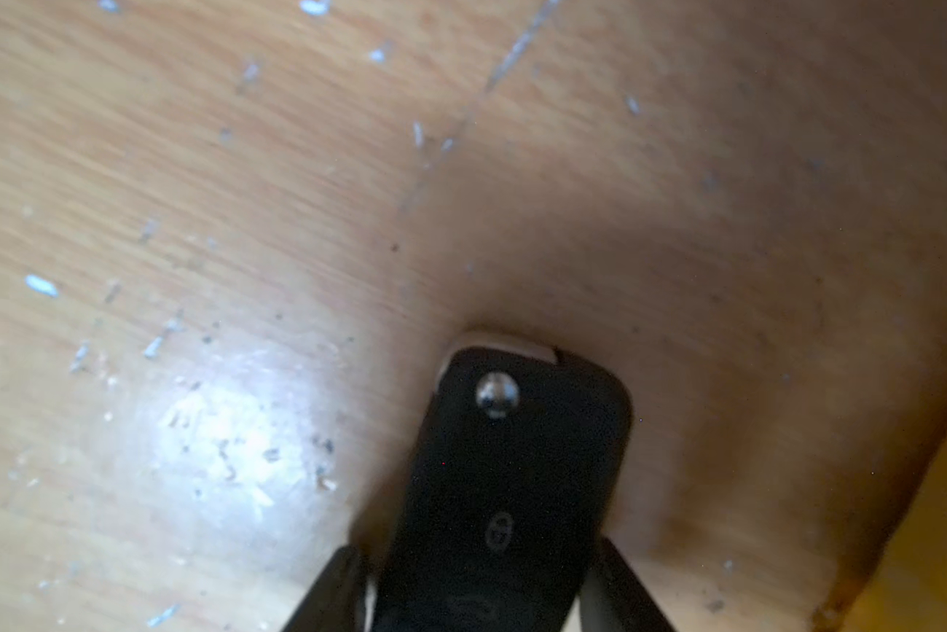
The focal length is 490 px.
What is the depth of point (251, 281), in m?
0.083
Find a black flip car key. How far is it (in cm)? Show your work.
Position in the image: (527, 421)
Opposite edges: (403, 504), (590, 560)
Span in the image = √((590 − 403)² + (560 − 504)²) = 195 px
Actual span ≈ 3.3 cm
Distance from the camera = focal length × actual span / span in the image = 490 × 3.3 / 195 = 8.3 cm
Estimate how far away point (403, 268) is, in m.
0.083
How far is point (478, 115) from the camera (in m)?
0.079
